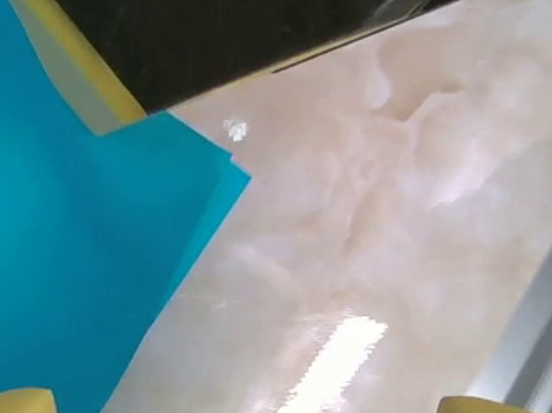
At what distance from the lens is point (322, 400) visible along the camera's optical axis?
0.591 ft

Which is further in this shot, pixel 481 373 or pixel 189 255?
pixel 481 373

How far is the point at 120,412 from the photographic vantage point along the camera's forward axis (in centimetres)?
15.9

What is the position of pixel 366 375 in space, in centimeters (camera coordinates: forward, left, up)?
(18.7, -2.5, -4.7)

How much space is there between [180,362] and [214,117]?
2.68 inches

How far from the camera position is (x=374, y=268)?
0.196 meters

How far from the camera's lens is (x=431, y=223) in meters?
0.207

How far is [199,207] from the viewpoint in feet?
0.584

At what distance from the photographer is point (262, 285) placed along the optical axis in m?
0.181

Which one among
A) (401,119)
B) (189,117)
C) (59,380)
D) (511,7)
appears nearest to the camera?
(59,380)

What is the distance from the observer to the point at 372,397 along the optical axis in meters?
0.186

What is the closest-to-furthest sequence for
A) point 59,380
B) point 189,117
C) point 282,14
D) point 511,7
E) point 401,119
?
point 282,14, point 59,380, point 189,117, point 401,119, point 511,7

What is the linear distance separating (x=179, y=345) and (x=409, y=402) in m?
0.069

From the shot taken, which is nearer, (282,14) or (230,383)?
(282,14)

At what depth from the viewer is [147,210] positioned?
17.2 cm

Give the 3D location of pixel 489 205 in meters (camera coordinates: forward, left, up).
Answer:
(0.218, -0.069, 0.000)

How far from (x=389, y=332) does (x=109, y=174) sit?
3.60 inches

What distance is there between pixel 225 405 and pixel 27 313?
0.055m

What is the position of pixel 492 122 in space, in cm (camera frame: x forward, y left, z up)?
(22.7, -7.4, 2.9)

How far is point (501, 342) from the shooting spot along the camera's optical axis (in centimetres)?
20.7

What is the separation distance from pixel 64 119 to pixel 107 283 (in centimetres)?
4.5

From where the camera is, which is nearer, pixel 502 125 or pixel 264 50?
pixel 264 50
